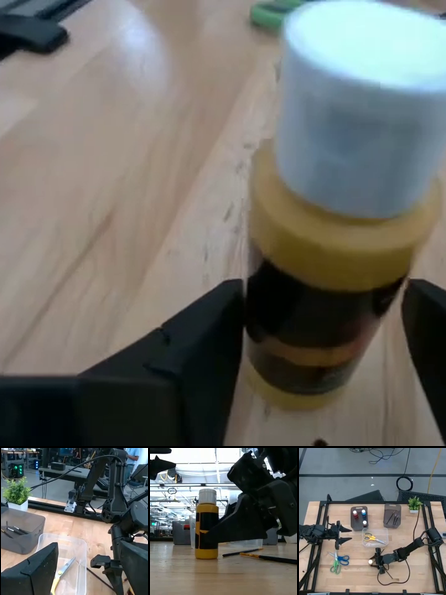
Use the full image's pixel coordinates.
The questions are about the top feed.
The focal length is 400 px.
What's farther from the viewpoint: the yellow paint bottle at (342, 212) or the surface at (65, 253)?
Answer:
The surface at (65, 253) is deeper.
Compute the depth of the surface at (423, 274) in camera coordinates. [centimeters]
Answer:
Roughly 14.0 cm.
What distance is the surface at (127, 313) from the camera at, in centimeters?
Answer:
Maybe 13.5 cm.
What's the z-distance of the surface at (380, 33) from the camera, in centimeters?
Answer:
I'd estimate 4.9 cm.
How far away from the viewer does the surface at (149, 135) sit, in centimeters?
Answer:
Estimated at 20.0 cm.
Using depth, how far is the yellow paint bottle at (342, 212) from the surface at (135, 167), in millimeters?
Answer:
Estimated: 141 mm.
